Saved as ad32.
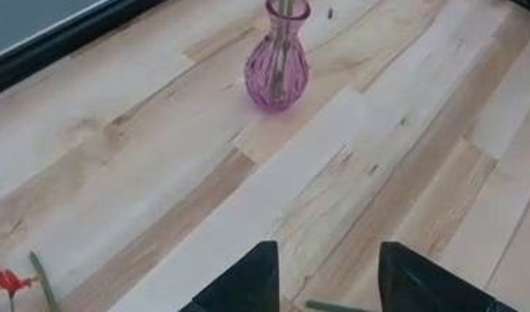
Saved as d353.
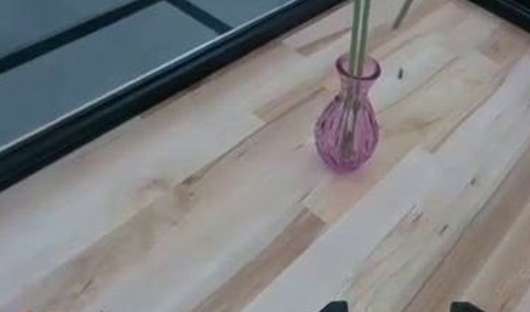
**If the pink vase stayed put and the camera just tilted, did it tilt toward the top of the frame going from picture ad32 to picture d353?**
yes

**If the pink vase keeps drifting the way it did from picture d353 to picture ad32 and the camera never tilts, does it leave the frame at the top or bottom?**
top

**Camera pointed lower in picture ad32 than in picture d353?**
yes

